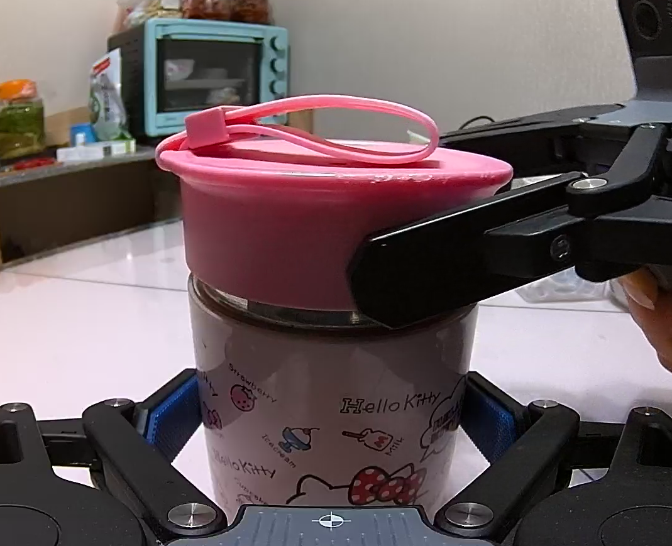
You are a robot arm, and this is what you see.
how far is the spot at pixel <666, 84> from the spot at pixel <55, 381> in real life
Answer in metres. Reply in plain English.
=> As the crow flies, the spot at pixel <55, 381> to the spot at pixel <666, 84> is 0.348 m.
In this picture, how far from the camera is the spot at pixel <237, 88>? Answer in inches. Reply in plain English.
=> Relative to the camera, the spot at pixel <237, 88> sits at a depth of 46.3 in.
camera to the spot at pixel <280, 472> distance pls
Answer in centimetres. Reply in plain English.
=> Measured from the camera, the spot at pixel <280, 472> is 11.0 cm away.
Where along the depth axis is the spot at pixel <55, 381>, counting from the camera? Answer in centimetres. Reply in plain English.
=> The distance from the camera to the spot at pixel <55, 381> is 24.5 cm.
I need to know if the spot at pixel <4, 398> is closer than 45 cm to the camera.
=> Yes
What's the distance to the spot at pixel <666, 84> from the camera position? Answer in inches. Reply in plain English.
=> From where the picture was taken, the spot at pixel <666, 84> is about 5.6 in away.
